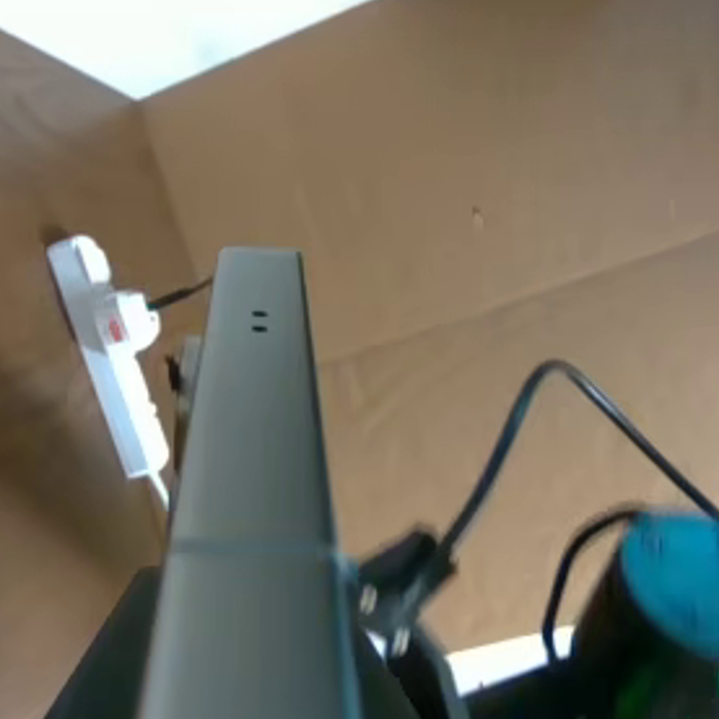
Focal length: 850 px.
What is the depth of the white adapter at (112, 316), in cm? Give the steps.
Physical size ≈ 20.0 cm
Edge pixels: (83, 238), (165, 459)
Size in the image = sqrt((165 - 83)^2 + (459 - 238)^2) = 236 px
Distance = focal length * physical size / size in the image = 850 * 20.0 / 236 = 72.0 cm
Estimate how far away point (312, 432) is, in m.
0.099
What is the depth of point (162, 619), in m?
0.074
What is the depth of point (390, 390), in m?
1.073
